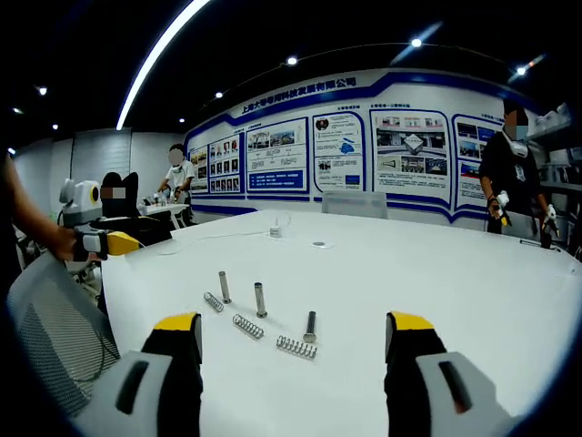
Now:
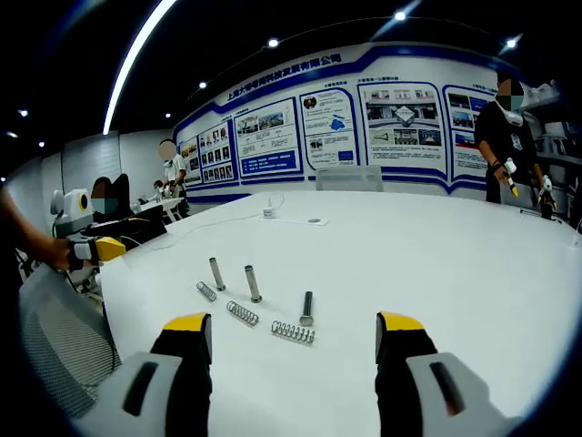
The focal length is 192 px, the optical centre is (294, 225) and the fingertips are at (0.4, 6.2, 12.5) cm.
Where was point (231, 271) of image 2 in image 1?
[237, 285]
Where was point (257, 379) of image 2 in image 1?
[261, 388]
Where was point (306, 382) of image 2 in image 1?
[308, 394]
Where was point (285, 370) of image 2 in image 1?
[289, 381]
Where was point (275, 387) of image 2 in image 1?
[278, 396]
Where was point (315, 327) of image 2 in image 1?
[317, 344]
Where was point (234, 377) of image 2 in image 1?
[238, 385]
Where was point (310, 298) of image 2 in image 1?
[313, 317]
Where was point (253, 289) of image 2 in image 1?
[259, 305]
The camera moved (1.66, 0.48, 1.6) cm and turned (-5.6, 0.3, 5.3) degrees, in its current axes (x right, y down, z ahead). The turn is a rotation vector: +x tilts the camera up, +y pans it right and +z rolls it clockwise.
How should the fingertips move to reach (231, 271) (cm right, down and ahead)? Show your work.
Same point in image 1: (237, 285)
Lens distortion: small
Corrected for the turn = (237, 285) rotated by (5.6, -0.3, -5.3) degrees = (242, 270)
Parallax in x = 242 - 231 = 11 px
Pixels from centre = 242 - 294 = -52 px
Depth = (focal length * move right - pixels from centre * move ahead) / parallax = (192 * 1.66 - (-52) * 1.6) / 11 = (318.72 - (-83.2)) / 11 = 401.92 / 11 = 36.5 cm
Right of the camera ~ -12.6 cm
Down from the camera ~ 9.3 cm
Offset = (right, down, depth) - fingertips = (-12.6, 9.3, 36.5) - (0.4, 6.2, 12.5) = (-13.0, 3.1, 24.0) cm
Would the fingertips close on that exact spot? no
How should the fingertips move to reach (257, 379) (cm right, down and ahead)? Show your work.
Same point in image 1: (261, 388)
Lens distortion: too large to triangulate
Estimated depth ~ 14.3 cm
Right of the camera ~ -3.6 cm
Down from the camera ~ 15.2 cm
Offset = (right, down, depth) - fingertips = (-3.6, 15.2, 14.3) - (0.4, 6.2, 12.5) = (-4.0, 9.0, 1.8) cm
Would the fingertips close on that exact spot? no
